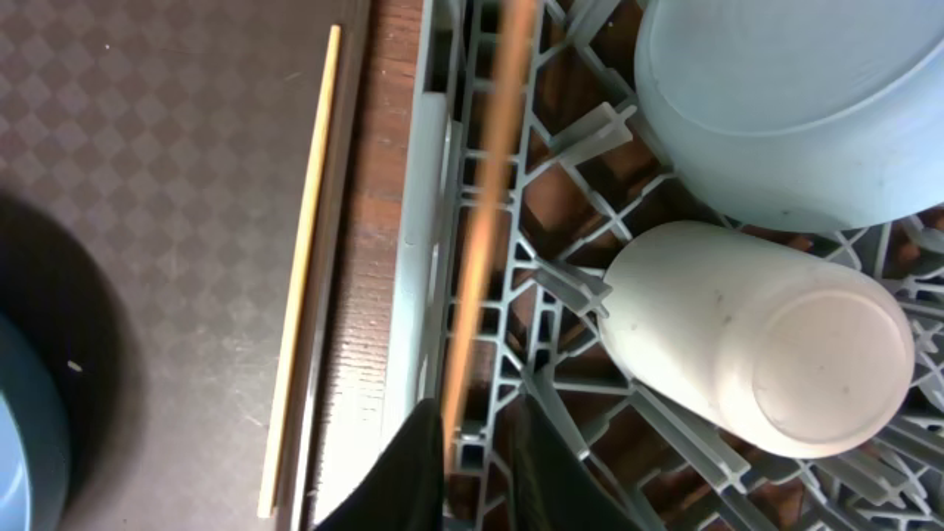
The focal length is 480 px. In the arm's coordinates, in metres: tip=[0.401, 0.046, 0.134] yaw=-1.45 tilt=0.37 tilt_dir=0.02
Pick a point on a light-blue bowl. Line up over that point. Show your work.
Light-blue bowl: at (34, 427)
Where the gripper would land: (457, 321)
Gap right in the picture ~ -0.173 m
Gap up in the picture ~ -0.039 m
Picture right, in the arm's axes = (cos(yaw), sin(yaw)) = (cos(-1.45), sin(-1.45)) = (0.121, -0.993)
Picture up, in the arm's axes = (-sin(yaw), cos(yaw)) = (0.993, 0.121)
Move = gap right * picture right + gap up * picture up = -0.173 * (0.121, -0.993) + (-0.039) * (0.993, 0.121) = (-0.060, 0.167) m
Goal = tip + move = (0.401, 0.046) + (-0.060, 0.167) = (0.341, 0.213) m
Distance to move = sqrt((-0.060)**2 + 0.167**2) = 0.177 m
Lined up already (within 0.02 m)? 0.177 >= 0.02, so no
